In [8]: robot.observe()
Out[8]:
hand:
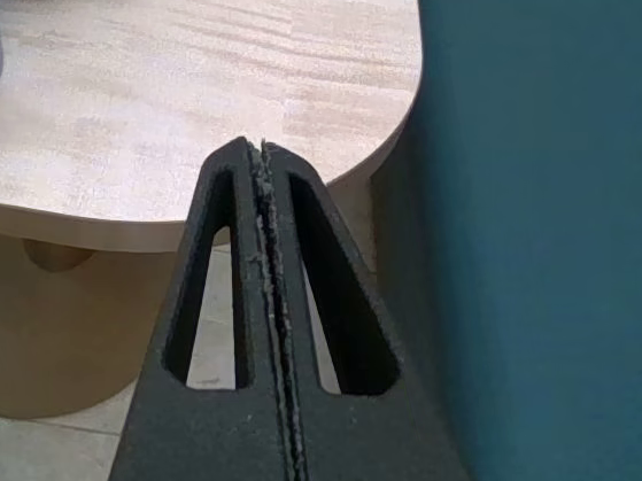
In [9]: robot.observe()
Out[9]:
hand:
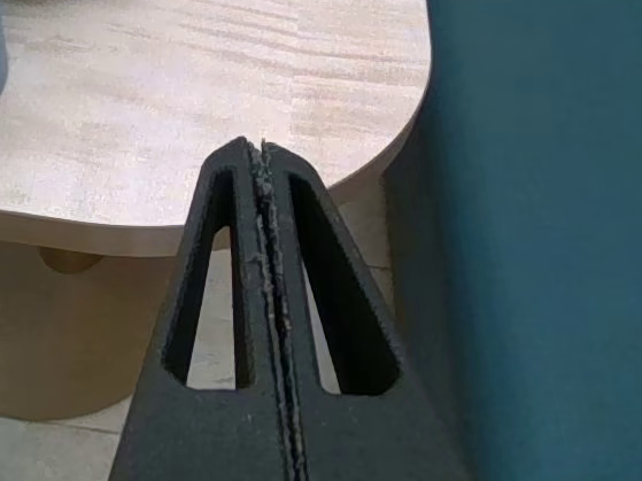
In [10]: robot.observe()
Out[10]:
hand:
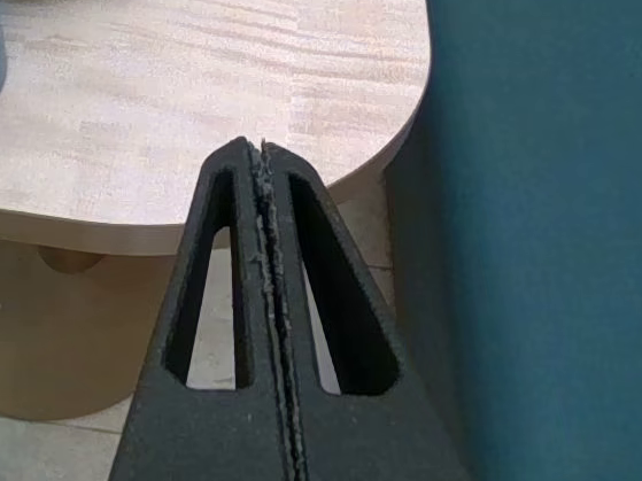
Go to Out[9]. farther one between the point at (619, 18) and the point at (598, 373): point at (619, 18)
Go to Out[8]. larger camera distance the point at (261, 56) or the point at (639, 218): point at (639, 218)
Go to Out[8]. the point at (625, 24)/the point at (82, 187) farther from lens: point at (625, 24)
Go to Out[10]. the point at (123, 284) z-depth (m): 1.07
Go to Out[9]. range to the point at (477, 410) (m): 0.63
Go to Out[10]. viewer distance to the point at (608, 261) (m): 0.71
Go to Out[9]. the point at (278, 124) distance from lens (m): 0.33
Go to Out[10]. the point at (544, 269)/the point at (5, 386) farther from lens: point at (5, 386)
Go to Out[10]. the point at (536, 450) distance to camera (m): 0.59
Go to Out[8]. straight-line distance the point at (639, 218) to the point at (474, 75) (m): 0.23
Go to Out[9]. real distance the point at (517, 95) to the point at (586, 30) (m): 0.17
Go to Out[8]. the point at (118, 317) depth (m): 1.04
